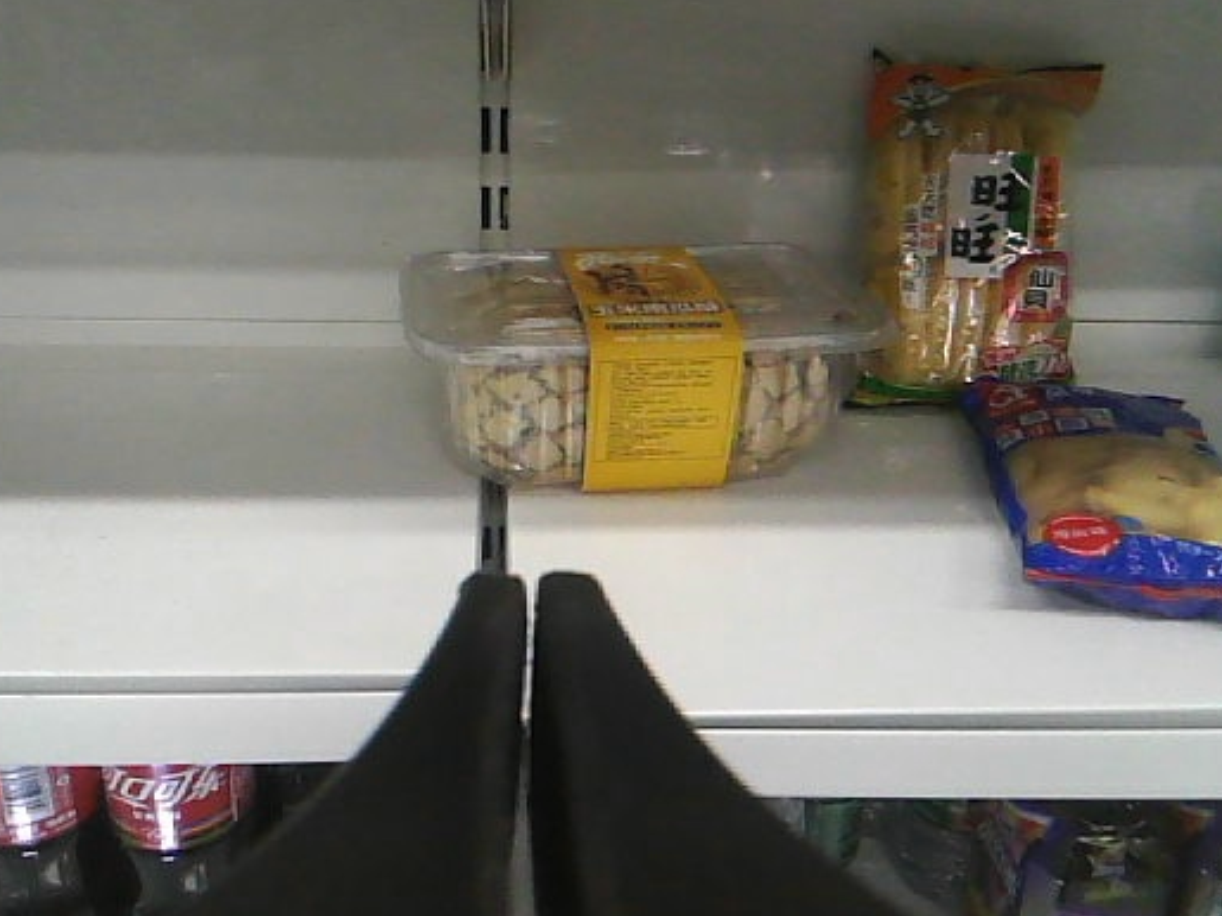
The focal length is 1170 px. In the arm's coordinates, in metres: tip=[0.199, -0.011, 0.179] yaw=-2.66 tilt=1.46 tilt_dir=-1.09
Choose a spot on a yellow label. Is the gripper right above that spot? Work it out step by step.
Yellow label: pixel (663, 333)
Spot straight below the gripper: below the image
Error right in the image ≈ 0.071 m
Error up in the image ≈ 0.399 m
Image right, in the arm's axes = (cos(yaw), sin(yaw)) = (cos(-2.66), sin(-2.66)) = (-0.886, -0.463)
Image up, in the arm's axes = (-sin(yaw), cos(yaw)) = (0.463, -0.886)
Move = error right × image right + error up × image up = 0.071 × (-0.886, -0.463) + 0.399 × (0.463, -0.886) = (0.122, -0.386) m
New position = tip + move = (0.199, -0.011) + (0.122, -0.386) = (0.321, -0.397) m
Length of the move = √(0.122² + (-0.386)²) = 0.405 m
Lined up (within 0.02 m)? 0.405 ≥ 0.02, so no
